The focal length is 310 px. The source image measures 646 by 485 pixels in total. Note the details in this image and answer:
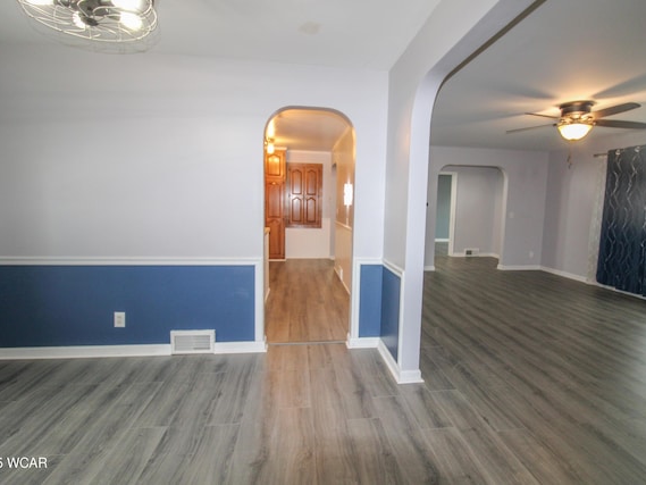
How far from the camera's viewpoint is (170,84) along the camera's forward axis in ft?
8.44

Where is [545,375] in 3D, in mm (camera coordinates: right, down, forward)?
(1785, 1064, 2483)

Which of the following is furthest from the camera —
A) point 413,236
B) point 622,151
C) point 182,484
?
point 622,151

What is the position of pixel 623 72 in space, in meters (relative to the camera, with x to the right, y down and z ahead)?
(2.58, -1.46, 2.65)

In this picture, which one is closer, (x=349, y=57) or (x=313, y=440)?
(x=313, y=440)

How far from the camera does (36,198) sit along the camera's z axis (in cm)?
255

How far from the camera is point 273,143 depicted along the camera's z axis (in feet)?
20.0

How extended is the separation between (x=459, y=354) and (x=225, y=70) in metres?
3.20

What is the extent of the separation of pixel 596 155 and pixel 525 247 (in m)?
2.11

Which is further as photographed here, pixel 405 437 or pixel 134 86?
pixel 134 86

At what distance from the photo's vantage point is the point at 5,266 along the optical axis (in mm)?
2577

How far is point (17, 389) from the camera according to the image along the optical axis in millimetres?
2199

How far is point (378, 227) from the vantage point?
114 inches

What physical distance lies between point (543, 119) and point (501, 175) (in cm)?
429

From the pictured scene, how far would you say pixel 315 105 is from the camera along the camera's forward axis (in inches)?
108

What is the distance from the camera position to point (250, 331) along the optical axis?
9.28ft

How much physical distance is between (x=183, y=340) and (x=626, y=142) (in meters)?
6.94

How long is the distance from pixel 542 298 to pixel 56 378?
18.8 ft

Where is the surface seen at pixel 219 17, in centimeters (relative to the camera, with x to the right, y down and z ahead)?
(-68, -148, 206)

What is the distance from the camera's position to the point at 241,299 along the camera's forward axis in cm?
280

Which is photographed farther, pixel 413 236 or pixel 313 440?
pixel 413 236

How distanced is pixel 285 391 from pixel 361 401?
544 millimetres

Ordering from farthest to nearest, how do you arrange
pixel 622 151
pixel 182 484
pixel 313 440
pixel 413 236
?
1. pixel 622 151
2. pixel 413 236
3. pixel 313 440
4. pixel 182 484
